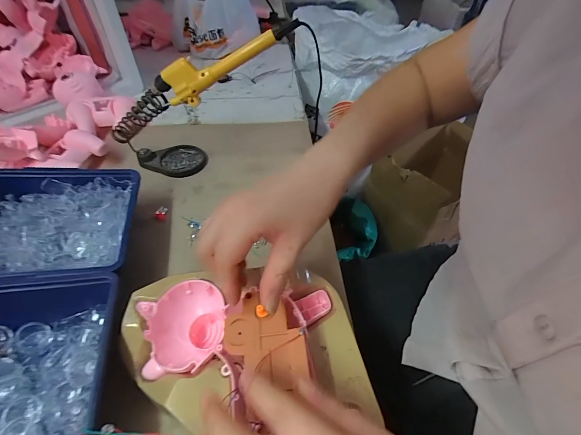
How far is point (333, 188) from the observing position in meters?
0.222

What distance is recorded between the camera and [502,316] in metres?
0.179

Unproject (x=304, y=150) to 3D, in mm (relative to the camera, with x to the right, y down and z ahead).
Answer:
(22, -105, 463)

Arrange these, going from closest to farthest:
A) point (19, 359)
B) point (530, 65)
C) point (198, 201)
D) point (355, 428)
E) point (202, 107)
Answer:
point (355, 428) < point (530, 65) < point (19, 359) < point (198, 201) < point (202, 107)

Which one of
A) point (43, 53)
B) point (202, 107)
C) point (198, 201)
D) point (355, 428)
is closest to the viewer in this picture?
point (355, 428)

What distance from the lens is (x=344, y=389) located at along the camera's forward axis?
0.722 ft

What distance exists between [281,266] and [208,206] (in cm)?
21.3

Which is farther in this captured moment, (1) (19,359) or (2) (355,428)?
(1) (19,359)

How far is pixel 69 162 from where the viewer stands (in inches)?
15.44

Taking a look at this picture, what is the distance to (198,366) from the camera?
0.216m

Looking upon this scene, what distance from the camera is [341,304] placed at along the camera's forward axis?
0.268 m

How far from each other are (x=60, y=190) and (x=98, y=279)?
152mm

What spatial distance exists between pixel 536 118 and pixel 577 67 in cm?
3.2

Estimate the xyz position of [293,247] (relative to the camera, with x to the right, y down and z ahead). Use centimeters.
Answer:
(0.2, 2.2, 21.1)

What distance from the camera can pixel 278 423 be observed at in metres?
0.148

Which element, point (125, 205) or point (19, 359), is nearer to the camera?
point (19, 359)

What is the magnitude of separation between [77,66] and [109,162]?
0.313 metres

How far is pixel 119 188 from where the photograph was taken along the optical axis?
0.350 metres

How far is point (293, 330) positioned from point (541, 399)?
0.485ft

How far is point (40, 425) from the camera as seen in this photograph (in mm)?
202

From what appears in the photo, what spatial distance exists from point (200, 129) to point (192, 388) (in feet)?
1.329

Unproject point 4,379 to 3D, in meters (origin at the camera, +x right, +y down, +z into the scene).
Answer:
(-0.230, 0.131, 0.238)
